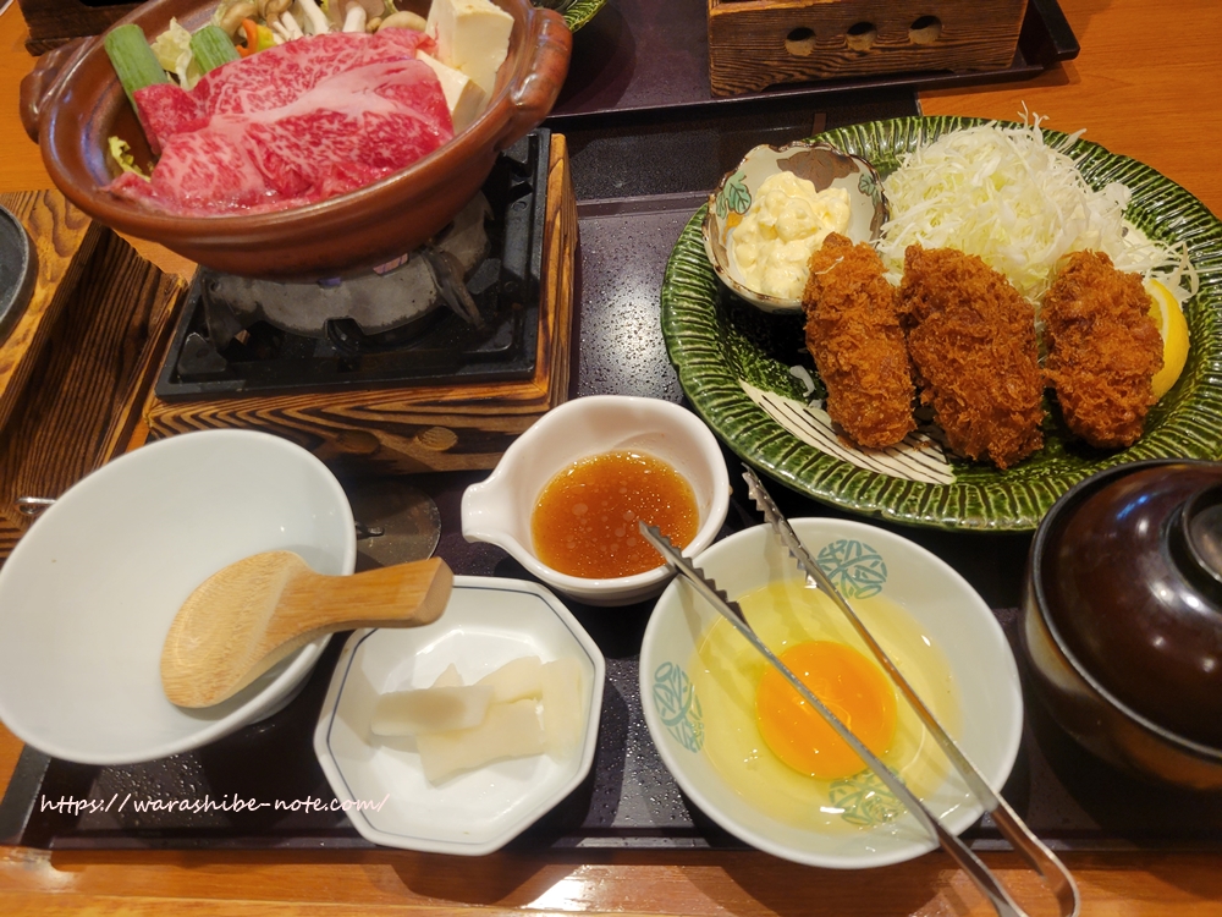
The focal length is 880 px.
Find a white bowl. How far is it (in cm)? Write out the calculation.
Pixel: (934, 621)
Edges: (640, 673), (1022, 702)
Span in the image = sqrt((1022 - 640)^2 + (702 - 673)^2) = 383 px
Actual span ≈ 11.9 cm
Depth = focal length * actual span / span in the image = 880 * 11.9 / 383 = 27.3 cm
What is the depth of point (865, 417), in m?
0.338
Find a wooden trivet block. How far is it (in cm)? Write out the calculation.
Pixel: (419, 408)
Edges: (152, 434), (570, 317)
Span in the image = sqrt((570 - 152)^2 + (434 - 317)^2) = 434 px
Actual span ≈ 17.5 cm
Depth = focal length * actual span / span in the image = 880 * 17.5 / 434 = 35.5 cm
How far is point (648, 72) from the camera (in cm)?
53.2
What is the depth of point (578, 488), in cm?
34.9
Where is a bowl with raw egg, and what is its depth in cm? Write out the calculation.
Pixel: (783, 735)
Edges: (640, 673), (1022, 717)
Span in the image = sqrt((1022 - 640)^2 + (717 - 673)^2) = 385 px
Actual span ≈ 12.3 cm
Depth = focal length * actual span / span in the image = 880 * 12.3 / 385 = 28.1 cm
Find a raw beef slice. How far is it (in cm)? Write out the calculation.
Pixel: (292, 125)
Edges: (109, 186), (439, 86)
Span in the image = sqrt((439 - 109)^2 + (186 - 86)^2) = 345 px
Actual span ≈ 12.1 cm
Depth = focal length * actual span / span in the image = 880 * 12.1 / 345 = 30.9 cm
